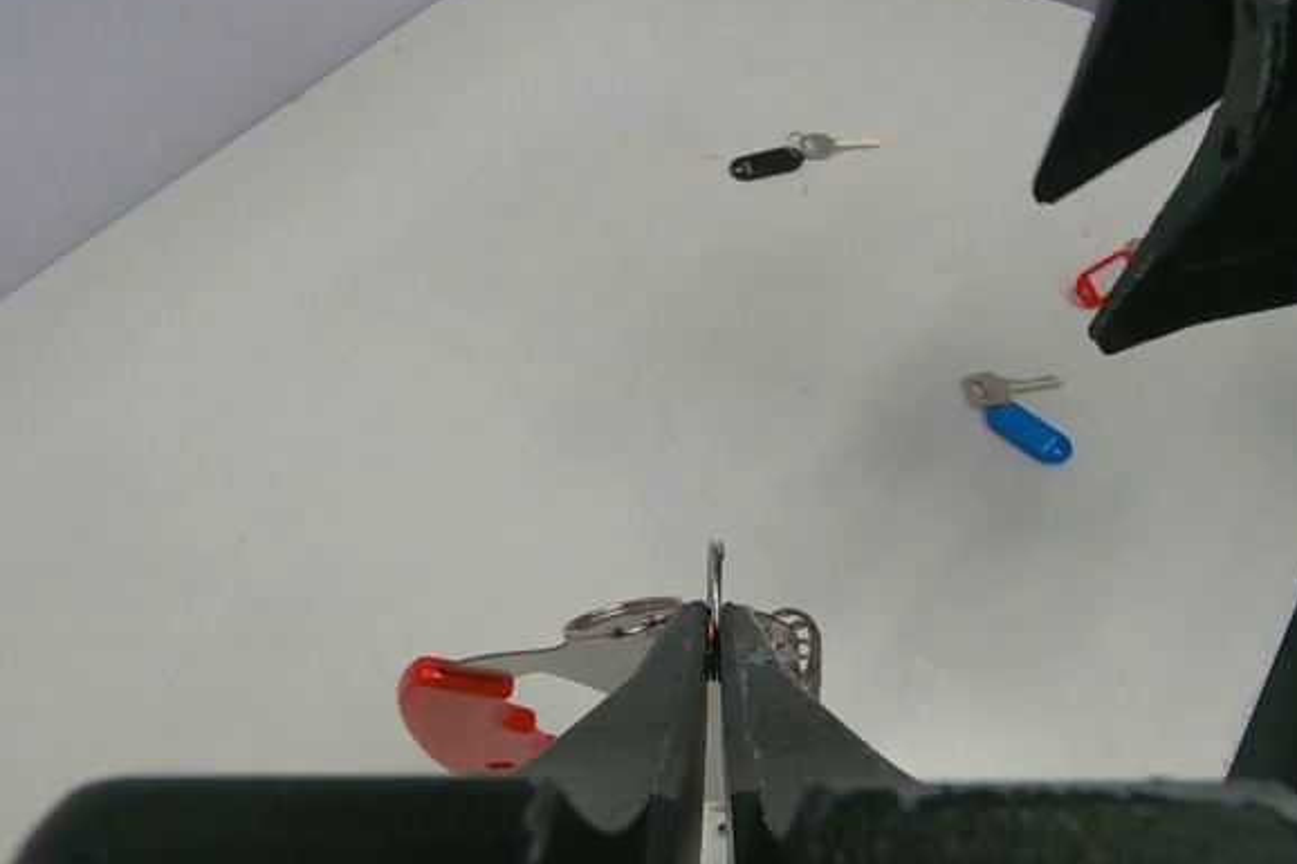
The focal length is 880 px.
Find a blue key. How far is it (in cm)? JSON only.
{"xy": [1015, 423], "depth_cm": 46.0}
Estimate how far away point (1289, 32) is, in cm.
19.8
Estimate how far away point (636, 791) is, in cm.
7.3
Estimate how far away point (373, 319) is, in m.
0.513
